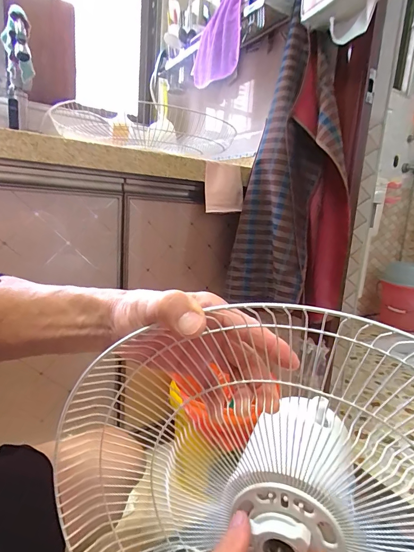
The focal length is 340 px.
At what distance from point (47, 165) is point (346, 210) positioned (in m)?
0.617

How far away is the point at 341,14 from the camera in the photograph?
0.671m

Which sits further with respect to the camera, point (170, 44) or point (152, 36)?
point (152, 36)

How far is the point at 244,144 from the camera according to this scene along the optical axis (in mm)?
1089

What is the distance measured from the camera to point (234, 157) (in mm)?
1093

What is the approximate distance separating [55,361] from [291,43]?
0.871 m

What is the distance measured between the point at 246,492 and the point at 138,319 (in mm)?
183

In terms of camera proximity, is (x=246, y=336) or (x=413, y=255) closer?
(x=246, y=336)

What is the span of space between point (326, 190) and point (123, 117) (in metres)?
0.997

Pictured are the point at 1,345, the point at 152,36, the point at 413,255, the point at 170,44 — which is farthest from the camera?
the point at 413,255

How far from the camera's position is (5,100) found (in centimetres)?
104.9

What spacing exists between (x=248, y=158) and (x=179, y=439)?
87.0 cm

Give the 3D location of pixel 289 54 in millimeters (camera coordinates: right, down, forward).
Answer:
(183, -495, 768)

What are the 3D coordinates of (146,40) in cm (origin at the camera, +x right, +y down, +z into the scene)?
(-23.9, -93.6, 136.1)

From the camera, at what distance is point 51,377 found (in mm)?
760

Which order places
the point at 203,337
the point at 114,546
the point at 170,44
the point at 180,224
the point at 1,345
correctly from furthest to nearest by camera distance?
the point at 170,44
the point at 180,224
the point at 114,546
the point at 1,345
the point at 203,337

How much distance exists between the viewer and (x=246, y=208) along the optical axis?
83.9 centimetres

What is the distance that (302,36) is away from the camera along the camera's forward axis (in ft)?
2.410

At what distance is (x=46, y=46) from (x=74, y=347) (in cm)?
117.1

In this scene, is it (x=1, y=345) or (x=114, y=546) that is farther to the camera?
(x=114, y=546)

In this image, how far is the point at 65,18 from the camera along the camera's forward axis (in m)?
1.058

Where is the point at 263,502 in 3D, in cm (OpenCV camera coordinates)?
(4.8, 19.3, 29.1)

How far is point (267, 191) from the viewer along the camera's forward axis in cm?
79.1
